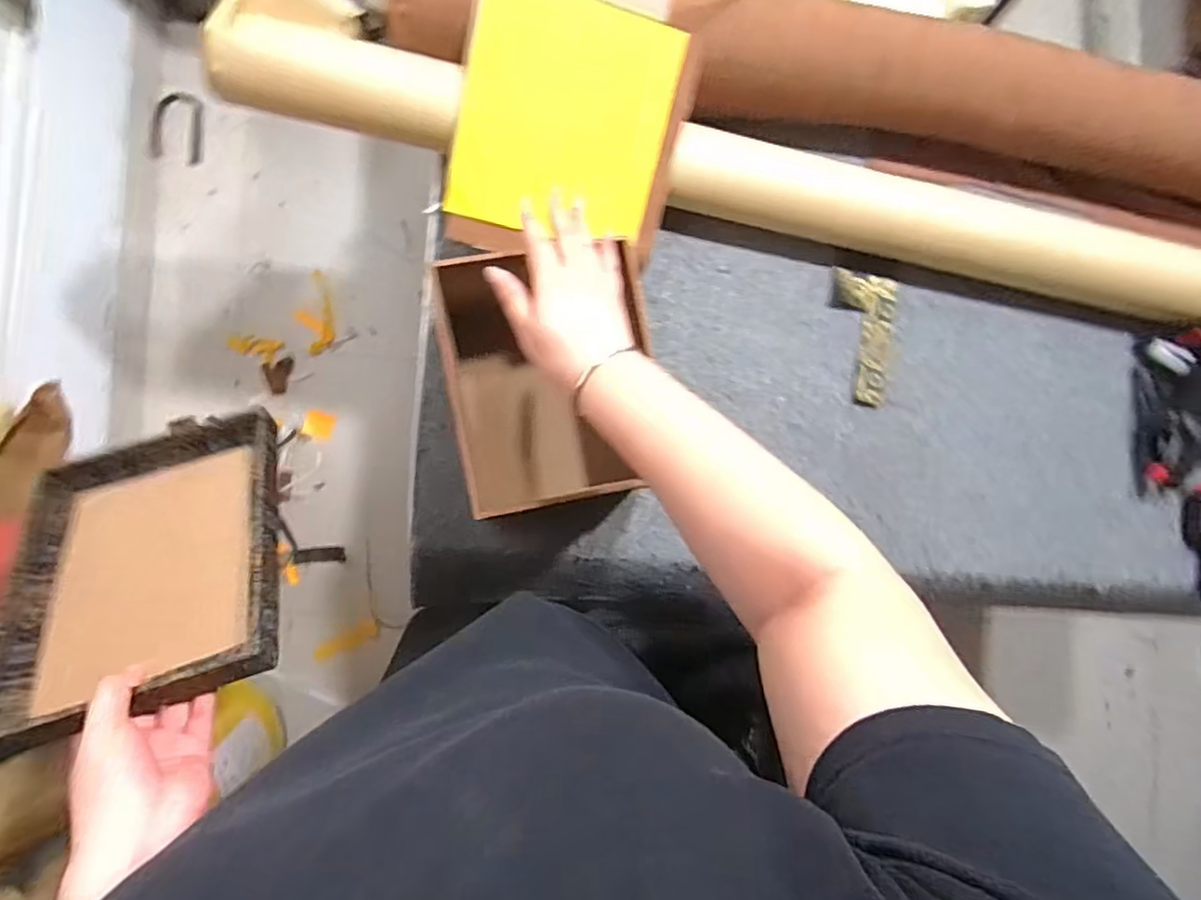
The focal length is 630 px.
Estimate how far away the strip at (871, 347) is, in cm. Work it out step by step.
Edge pixels: (865, 274), (865, 406)
Actual size ≈ 17.7 cm
Apparent size = 406 - 274 = 132 px
Distance from the camera = focal length · actual size / apparent size = 630 · 17.7 / 132 = 84.5 cm
